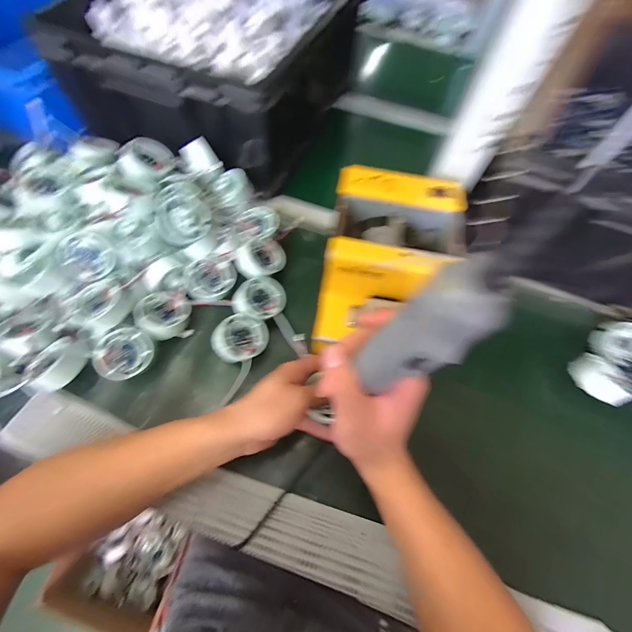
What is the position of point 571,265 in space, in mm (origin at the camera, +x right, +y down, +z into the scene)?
(289, -57, 347)

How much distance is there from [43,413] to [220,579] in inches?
13.14

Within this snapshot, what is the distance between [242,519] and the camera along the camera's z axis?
299 mm

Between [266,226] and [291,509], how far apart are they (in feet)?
1.146

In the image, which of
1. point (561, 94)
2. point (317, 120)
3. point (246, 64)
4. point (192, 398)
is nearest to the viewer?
point (561, 94)

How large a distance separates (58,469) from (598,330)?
61.8cm

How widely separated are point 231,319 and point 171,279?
102 millimetres

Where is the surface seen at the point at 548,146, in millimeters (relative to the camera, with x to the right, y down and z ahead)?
(216, -157, 284)

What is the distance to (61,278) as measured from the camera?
14.53 inches

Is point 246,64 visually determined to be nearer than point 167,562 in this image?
Yes

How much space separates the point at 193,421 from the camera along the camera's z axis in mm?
272

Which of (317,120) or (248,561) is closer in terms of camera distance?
(248,561)

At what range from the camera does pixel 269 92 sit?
383mm

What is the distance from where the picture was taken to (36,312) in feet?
1.226

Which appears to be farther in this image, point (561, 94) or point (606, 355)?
point (606, 355)

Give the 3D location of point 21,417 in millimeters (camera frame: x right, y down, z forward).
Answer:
(-320, 110, 333)

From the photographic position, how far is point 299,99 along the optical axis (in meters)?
0.462

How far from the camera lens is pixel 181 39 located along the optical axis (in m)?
0.432

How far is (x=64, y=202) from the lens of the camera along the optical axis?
0.401 metres

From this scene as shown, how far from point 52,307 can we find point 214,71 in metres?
0.378

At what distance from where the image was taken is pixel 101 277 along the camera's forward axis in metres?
0.374

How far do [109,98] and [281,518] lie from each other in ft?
2.090

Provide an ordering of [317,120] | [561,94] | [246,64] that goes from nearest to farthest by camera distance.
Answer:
1. [561,94]
2. [246,64]
3. [317,120]
